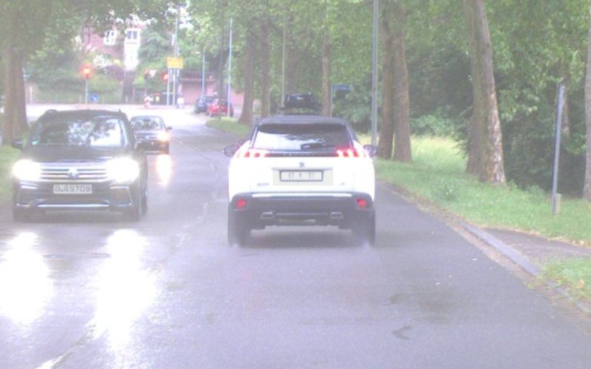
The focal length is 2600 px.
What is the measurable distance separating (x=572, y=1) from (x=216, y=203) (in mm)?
34865

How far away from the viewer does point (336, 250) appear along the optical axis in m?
29.3

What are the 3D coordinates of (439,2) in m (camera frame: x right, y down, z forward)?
(4.03, -5.06, 72.49)

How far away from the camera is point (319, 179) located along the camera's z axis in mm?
29778

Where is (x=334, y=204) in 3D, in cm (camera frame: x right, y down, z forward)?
(45, 23, 2967)

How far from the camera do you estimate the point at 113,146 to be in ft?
124

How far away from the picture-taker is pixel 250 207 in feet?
97.8

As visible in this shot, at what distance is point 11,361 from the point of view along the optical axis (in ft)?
52.9

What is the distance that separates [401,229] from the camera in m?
29.6

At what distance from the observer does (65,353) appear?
660 inches

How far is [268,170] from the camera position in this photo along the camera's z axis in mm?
29929

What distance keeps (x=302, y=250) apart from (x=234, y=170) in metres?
1.26

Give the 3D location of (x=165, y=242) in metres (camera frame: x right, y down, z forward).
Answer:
(-1.54, 0.69, 30.96)

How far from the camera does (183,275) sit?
24960mm
